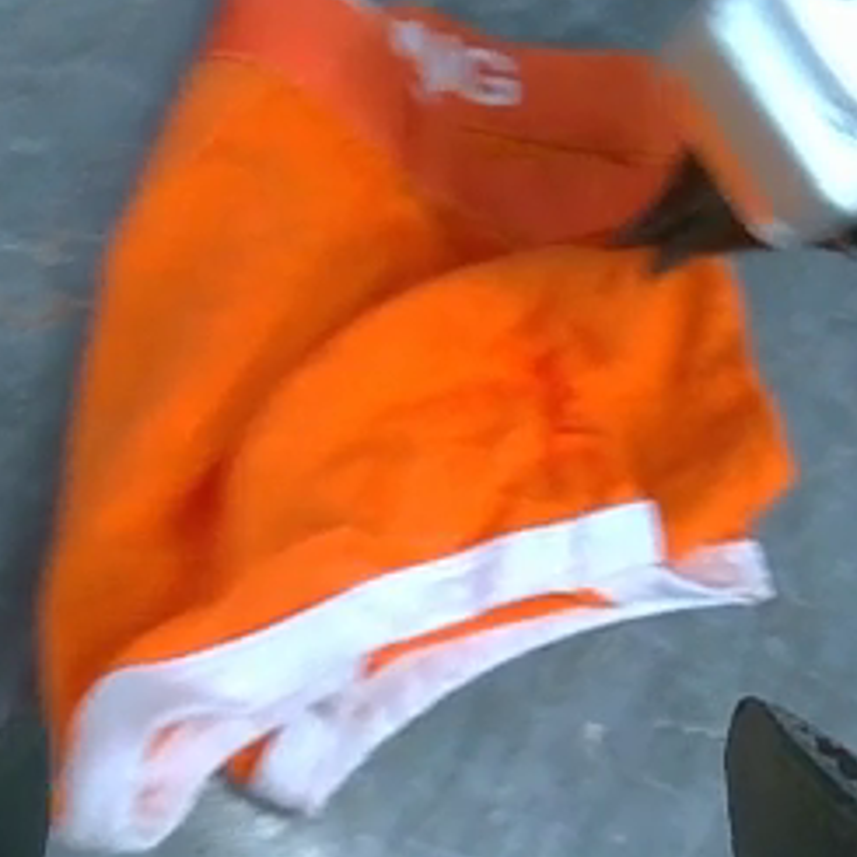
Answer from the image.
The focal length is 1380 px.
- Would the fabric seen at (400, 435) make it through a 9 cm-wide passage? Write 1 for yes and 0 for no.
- 0
